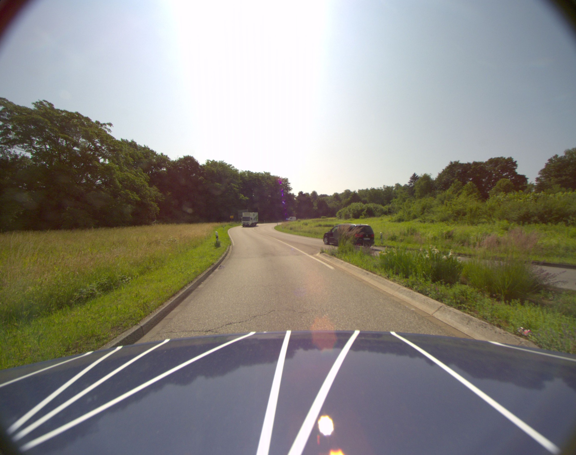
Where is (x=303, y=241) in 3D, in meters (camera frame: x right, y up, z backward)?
(1.39, -1.12, -19.72)

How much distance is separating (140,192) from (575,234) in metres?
56.5

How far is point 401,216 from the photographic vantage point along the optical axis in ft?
101

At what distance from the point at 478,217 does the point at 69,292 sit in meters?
30.9

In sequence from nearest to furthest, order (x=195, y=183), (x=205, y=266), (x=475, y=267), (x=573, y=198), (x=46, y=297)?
1. (x=46, y=297)
2. (x=475, y=267)
3. (x=205, y=266)
4. (x=573, y=198)
5. (x=195, y=183)

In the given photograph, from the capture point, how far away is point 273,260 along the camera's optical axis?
376 inches

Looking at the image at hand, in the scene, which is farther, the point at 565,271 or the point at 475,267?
the point at 565,271

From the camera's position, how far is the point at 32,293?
3361 mm

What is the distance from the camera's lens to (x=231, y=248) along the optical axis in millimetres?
14612

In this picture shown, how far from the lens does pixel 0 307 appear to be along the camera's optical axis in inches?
128

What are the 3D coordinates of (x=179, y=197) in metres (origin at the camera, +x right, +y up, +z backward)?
(-33.55, 9.72, -61.62)

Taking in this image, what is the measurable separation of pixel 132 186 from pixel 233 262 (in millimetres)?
47909

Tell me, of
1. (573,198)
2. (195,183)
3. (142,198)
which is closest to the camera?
(573,198)

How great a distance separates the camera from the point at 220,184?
65.7 m

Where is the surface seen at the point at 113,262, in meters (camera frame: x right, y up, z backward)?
(-4.70, -0.87, -5.43)

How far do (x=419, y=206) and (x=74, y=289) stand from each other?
36.1 meters

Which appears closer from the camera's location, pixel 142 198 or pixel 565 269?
pixel 565 269

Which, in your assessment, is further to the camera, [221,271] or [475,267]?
[221,271]

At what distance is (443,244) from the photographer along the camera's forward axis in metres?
12.8

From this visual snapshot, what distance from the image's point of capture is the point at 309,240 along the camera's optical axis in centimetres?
2095

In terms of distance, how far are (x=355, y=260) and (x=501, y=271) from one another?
3985 millimetres

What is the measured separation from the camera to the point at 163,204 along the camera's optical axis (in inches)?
2090

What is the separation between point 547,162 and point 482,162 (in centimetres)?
1489
